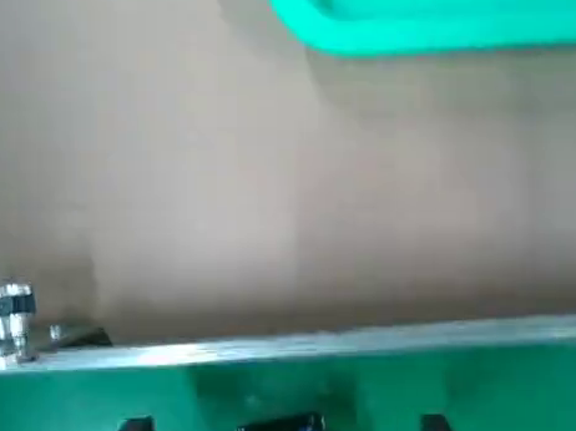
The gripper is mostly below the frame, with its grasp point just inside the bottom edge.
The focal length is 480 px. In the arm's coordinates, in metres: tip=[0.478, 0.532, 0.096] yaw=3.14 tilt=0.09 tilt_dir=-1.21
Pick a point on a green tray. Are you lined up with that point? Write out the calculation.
Green tray: at (348, 1)
Going straight down, the gripper lands at: (298, 394)
Offset right in the picture ≈ 0.022 m
Offset up in the picture ≈ 0.175 m
Picture right, in the arm's axes = (cos(yaw), sin(yaw)) = (cos(3.14), sin(3.14)) = (-1.000, 0.002)
Picture up, in the arm's axes = (-sin(yaw), cos(yaw)) = (-0.002, -1.000)
Move = offset right · picture right + offset up · picture up = 0.022 · (-1.000, 0.002) + 0.175 · (-0.002, -1.000) = (-0.022, -0.175) m
Goal = tip + move = (0.478, 0.532) + (-0.022, -0.175) = (0.456, 0.357) m
Distance to move = √((-0.022)² + (-0.175)²) = 0.176 m
Lined up (within 0.02 m)? 0.176 ≥ 0.02, so no
